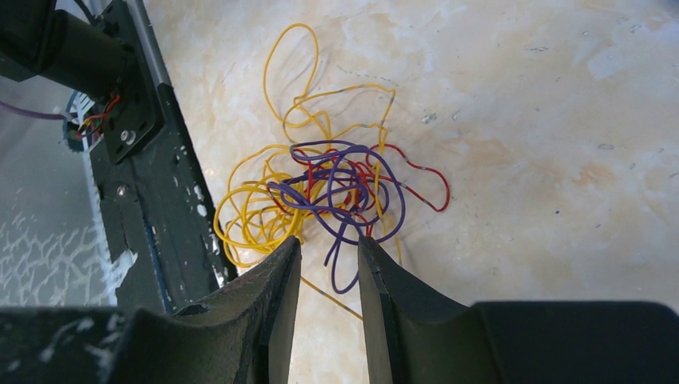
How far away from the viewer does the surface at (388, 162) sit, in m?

Looks like 0.207 m.

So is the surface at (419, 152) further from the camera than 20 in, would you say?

No

